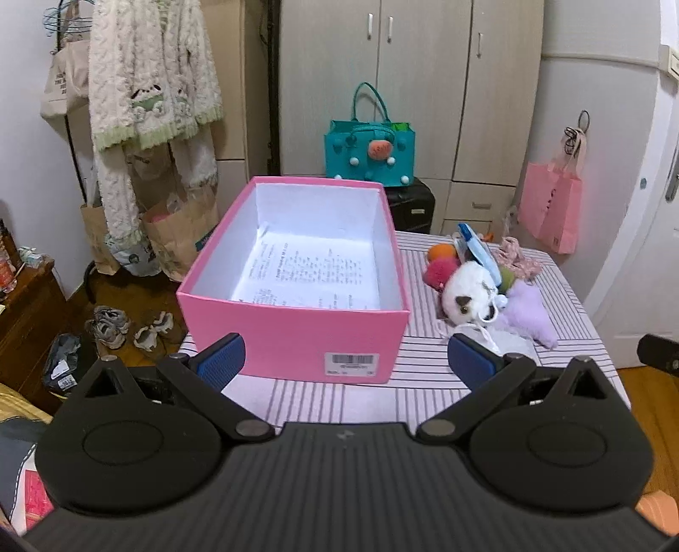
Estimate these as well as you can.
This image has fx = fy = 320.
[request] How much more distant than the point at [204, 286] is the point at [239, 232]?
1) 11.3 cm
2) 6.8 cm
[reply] 1
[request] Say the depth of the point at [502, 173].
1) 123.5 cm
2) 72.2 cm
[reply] 1
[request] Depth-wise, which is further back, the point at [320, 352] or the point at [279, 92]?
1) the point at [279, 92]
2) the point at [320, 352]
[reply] 1
